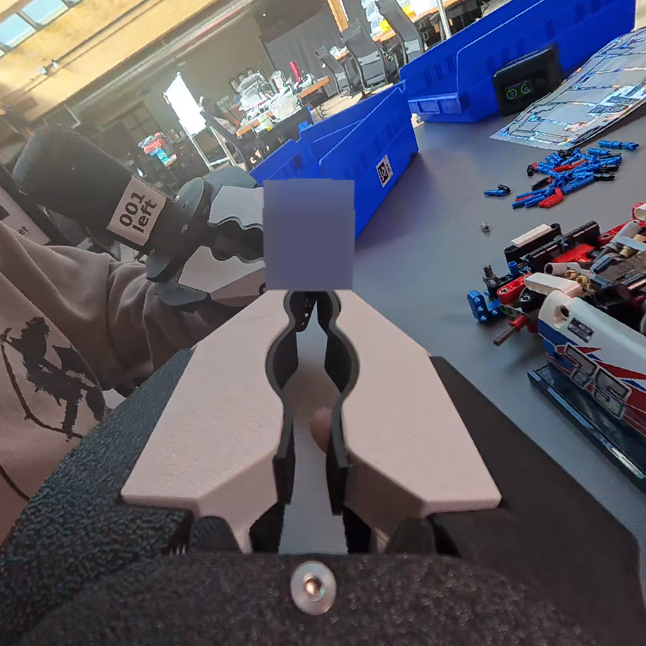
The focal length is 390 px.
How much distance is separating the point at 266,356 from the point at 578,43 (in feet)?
2.39

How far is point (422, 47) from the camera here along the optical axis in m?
3.05

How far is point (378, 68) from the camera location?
4182 millimetres

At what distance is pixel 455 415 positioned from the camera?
0.262 ft

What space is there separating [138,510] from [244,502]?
0.056ft

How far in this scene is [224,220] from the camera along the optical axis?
0.690 feet

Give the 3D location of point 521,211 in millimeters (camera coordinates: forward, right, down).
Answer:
(344, 172, -99)

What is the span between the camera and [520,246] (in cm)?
26.5

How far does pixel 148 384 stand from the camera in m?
0.09

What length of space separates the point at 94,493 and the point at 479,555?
6.1cm

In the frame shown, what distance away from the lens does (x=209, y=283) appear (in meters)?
0.20

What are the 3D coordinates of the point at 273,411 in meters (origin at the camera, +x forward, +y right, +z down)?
(0.080, -0.010, 0.018)

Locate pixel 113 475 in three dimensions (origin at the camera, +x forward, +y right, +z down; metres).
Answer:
(0.067, -0.036, 0.026)

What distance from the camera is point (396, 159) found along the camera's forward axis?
0.55 m

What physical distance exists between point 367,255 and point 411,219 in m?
0.07

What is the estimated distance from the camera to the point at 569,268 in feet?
0.69

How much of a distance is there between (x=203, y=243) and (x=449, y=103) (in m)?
0.52

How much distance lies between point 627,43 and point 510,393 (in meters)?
0.50
